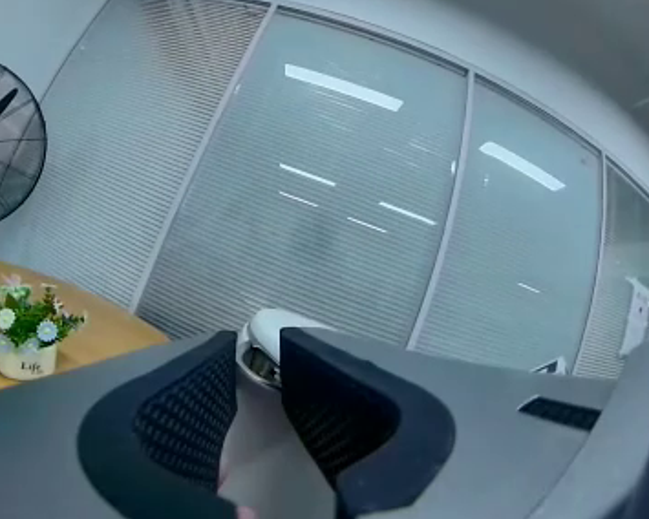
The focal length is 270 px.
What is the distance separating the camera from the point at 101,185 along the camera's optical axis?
930mm

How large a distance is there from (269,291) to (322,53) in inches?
45.23

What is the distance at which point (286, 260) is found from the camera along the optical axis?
1089 mm

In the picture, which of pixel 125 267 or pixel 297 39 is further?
pixel 297 39

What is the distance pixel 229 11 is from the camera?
1040 millimetres

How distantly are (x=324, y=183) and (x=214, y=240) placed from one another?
1.663ft

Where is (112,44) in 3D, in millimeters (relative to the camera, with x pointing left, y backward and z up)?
(1119, -913, 1155)

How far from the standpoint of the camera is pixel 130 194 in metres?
0.960

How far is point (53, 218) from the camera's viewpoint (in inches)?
34.73

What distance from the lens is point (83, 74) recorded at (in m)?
0.884

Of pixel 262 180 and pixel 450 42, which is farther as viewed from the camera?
pixel 450 42

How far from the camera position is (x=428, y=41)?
1222 millimetres

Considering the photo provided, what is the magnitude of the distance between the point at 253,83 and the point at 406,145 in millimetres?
764

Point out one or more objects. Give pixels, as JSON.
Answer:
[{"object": "kettle", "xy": [280, 516]}]

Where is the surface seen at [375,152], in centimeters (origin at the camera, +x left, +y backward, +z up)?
(-23.7, -116.5, 45.6)

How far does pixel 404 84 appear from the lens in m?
1.204

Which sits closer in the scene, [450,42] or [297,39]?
[297,39]

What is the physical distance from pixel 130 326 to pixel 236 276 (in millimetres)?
432
